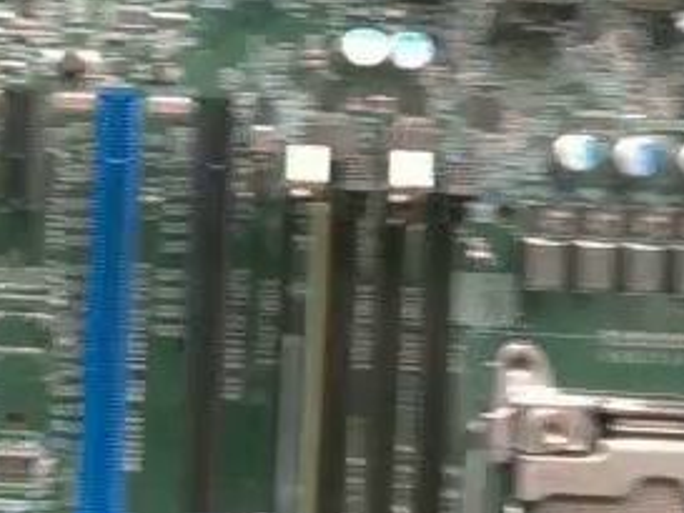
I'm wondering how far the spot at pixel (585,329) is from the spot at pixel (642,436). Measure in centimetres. The distance is about 2.5 cm.
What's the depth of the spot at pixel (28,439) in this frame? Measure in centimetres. The camera is 20.6 cm from the spot at pixel (28,439).
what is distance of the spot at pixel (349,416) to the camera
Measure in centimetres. Its depth is about 21.3 cm.
